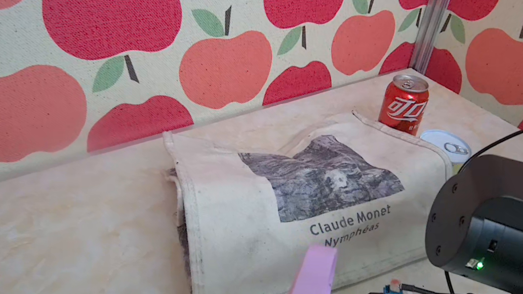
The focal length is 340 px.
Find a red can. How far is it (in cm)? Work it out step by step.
Location: (407, 90)
Opposite edges: (384, 94), (424, 108)
Apparent size = sqrt((424 - 384)^2 + (108 - 94)^2) = 42 px
Actual size: about 6.2 cm
Depth = focal length * actual size / apparent size = 340 * 6.2 / 42 = 50.2 cm
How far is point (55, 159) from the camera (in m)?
0.550
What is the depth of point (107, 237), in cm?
42.4
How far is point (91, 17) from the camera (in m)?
0.482
